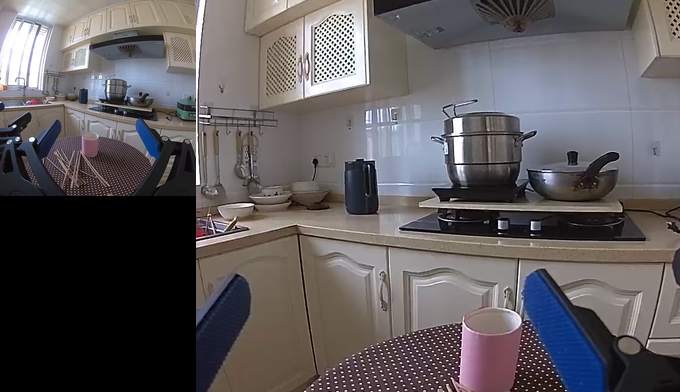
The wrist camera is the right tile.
dist the L-shaped kitchen counter located at x=329, y=225 to pixel x=321, y=139? Answer in a sentence. That's roughly 0.83 metres.
Tell which is farther away: the dark kettle located at x=361, y=187 or the steamer pot located at x=483, y=149. Tell me briefly. The dark kettle, I'd say.
Let me check the distance from the brown polka-dot cloth located at x=383, y=387 to the dark kettle located at x=361, y=187. Answer in a sentence. That's roughly 1.02 metres.
Nearer to camera: the pink cup located at x=490, y=352, or pixel x=409, y=184? Answer in a sentence. The pink cup located at x=490, y=352 is the nearer one.
The L-shaped kitchen counter located at x=329, y=225 or the wok located at x=573, y=181, which one's closer? Answer in a sentence. The closer one is the wok.
Determine the distance from the pink cup located at x=490, y=352 to pixel x=535, y=87. Tell me briefly. roughly 1.20 metres
Am I right that pixel x=331, y=239 is closer to the camera than the brown polka-dot cloth located at x=383, y=387, or not? no
